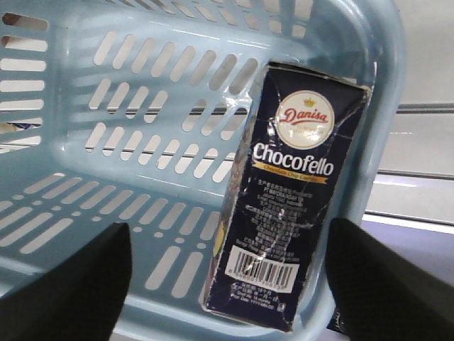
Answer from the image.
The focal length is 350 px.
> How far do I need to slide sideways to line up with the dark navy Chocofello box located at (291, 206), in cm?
Roughly 2.5 centimeters right.
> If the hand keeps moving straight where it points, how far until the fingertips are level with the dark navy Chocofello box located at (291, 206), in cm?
1.9 centimeters.
